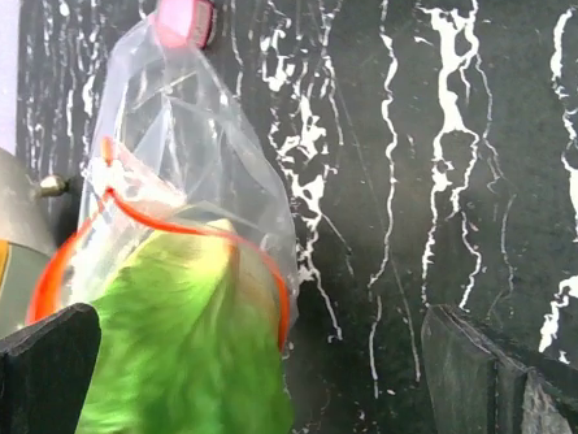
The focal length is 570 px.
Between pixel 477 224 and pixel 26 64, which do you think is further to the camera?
pixel 26 64

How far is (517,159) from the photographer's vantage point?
0.806 ft

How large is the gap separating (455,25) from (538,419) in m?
0.230

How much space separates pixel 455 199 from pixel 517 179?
31 mm

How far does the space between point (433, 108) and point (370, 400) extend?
15.6cm

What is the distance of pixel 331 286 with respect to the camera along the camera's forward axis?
32.5 centimetres

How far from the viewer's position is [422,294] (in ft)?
0.912

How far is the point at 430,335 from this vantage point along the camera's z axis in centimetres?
14.0

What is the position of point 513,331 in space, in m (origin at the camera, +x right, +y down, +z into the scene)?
(0.098, 0.050, 0.242)

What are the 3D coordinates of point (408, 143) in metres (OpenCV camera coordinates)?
(0.061, -0.037, 0.290)

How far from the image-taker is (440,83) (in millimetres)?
277

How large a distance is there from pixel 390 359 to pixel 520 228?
3.81 inches

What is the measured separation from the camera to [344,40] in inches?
12.88

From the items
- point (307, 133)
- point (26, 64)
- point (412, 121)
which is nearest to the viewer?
point (412, 121)

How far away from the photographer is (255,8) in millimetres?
392

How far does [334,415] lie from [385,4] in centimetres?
22.9

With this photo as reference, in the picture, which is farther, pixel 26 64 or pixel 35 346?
pixel 26 64

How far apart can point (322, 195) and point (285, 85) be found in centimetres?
8.1

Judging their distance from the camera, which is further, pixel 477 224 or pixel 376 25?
pixel 376 25

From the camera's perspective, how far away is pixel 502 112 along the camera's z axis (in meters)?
0.253

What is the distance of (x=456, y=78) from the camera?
271 millimetres

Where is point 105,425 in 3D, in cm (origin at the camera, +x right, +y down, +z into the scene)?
(-6.4, 7.3, 19.2)

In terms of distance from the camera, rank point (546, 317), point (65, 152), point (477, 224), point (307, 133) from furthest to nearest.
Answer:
point (65, 152), point (307, 133), point (477, 224), point (546, 317)
